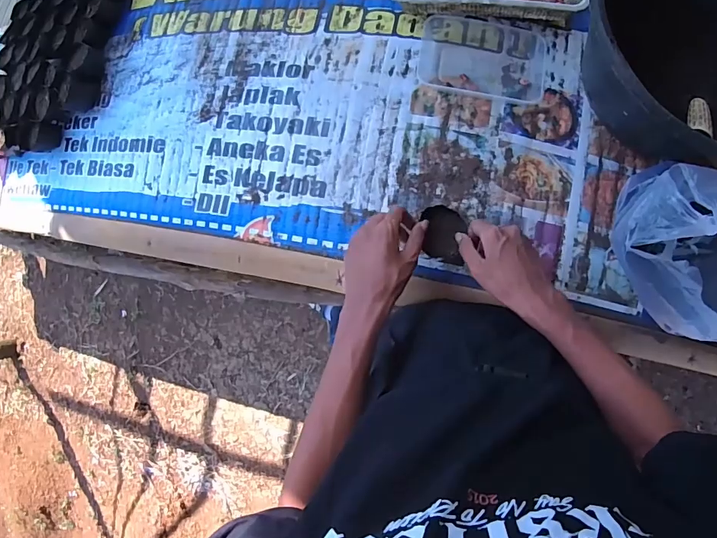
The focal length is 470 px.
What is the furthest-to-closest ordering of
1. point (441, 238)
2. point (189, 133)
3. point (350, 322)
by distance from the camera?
1. point (189, 133)
2. point (441, 238)
3. point (350, 322)

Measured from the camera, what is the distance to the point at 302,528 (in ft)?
0.986

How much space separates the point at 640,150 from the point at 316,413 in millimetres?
560

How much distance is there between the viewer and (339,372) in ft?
1.554

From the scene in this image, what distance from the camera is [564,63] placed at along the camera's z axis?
598mm

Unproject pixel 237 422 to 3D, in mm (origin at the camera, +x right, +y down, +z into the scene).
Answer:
(-407, 503, 1470)

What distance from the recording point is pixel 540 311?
0.460 metres

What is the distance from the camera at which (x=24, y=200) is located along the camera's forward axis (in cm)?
77.5

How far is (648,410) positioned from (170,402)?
1509 millimetres

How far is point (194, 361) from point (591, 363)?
1349 millimetres

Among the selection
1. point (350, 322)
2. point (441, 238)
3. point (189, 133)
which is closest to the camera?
point (350, 322)

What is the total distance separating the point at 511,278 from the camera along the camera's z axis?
1.598 ft

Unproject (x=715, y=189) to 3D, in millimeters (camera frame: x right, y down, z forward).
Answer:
(386, -103, 401)

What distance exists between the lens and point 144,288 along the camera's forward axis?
1527mm

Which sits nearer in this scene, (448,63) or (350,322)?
(350,322)

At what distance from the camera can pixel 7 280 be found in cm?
163.9

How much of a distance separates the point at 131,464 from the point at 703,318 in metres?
1.880

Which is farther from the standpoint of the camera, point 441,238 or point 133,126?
point 133,126

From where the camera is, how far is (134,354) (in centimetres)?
153.6

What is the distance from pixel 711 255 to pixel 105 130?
0.967 metres

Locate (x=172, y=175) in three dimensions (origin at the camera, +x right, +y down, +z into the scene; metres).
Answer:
(-0.298, -0.157, 0.711)

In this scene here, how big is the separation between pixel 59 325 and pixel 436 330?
1.657 m
